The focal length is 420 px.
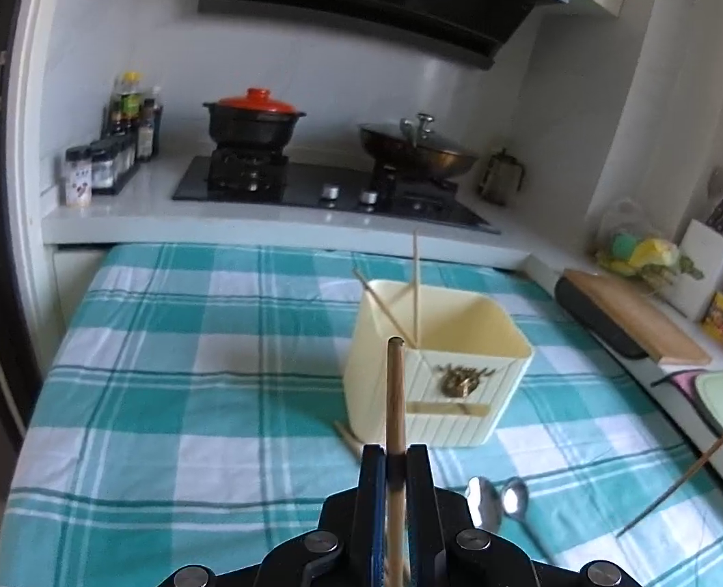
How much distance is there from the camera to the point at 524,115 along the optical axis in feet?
4.241

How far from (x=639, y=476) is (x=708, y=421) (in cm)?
17.6

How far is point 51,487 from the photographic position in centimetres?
26.9

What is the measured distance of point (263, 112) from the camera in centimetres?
86.1

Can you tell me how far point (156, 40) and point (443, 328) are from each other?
1.152m

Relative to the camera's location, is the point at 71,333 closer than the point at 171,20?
Yes

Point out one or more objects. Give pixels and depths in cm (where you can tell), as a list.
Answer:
- wooden chopstick (394, 388)
- cream square holder (441, 403): 38.7 cm

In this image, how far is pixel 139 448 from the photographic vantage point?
337 millimetres

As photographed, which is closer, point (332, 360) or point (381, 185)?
point (332, 360)

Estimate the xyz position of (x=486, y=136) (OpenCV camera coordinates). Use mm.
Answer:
(426, -567, 1376)

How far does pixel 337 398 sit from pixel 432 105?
1.138 metres

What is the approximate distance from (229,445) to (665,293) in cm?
112.0

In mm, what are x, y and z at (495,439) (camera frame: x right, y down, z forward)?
(154, 166, 449)

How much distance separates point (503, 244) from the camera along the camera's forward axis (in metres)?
0.945

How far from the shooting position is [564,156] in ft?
3.661

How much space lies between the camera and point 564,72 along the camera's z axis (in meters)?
1.097

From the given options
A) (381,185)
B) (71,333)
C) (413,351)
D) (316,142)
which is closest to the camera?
(413,351)

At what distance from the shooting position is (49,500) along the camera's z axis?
0.257 meters
